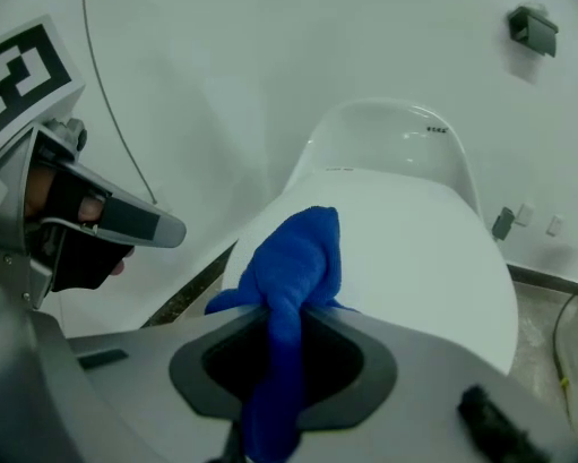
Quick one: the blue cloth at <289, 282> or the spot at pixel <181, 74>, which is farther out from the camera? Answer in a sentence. Given the spot at pixel <181, 74> and the blue cloth at <289, 282>, the farther one from the lens is the spot at pixel <181, 74>.
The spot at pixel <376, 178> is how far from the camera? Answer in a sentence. The distance between the lens and the spot at pixel <376, 178> is 31.6 cm.
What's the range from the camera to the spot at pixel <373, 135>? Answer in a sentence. Along the camera's viewing axis, the spot at pixel <373, 135> is 35.1 cm out.
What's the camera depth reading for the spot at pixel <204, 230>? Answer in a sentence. The camera depth at the spot at pixel <204, 230> is 64.2 cm.
